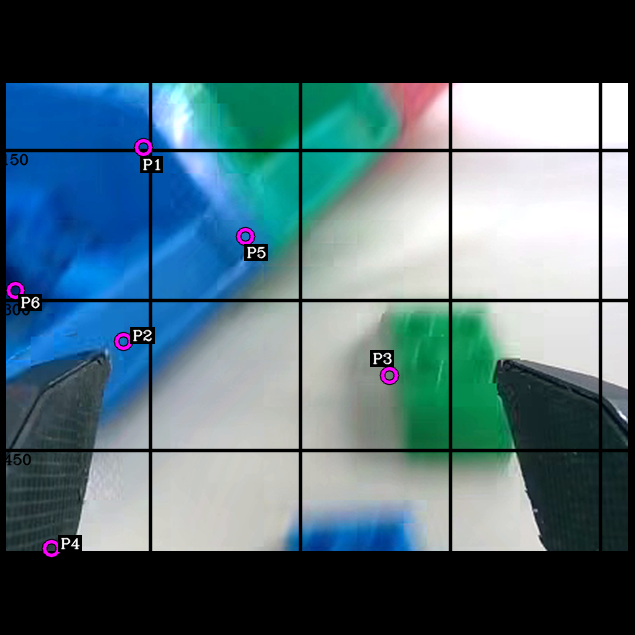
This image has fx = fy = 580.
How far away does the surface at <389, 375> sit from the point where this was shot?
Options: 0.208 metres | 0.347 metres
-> 0.208 metres
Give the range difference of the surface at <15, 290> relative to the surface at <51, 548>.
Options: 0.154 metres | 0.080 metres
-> 0.154 metres
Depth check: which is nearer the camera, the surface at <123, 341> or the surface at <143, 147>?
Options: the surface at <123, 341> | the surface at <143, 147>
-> the surface at <123, 341>
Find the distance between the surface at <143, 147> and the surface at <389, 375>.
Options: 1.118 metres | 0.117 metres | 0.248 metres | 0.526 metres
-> 0.117 metres
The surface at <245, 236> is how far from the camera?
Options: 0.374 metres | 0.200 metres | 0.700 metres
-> 0.200 metres
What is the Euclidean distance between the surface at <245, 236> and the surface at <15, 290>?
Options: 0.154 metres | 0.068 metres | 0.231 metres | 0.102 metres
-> 0.102 metres
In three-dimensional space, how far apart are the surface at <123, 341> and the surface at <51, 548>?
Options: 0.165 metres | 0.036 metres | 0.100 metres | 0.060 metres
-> 0.100 metres
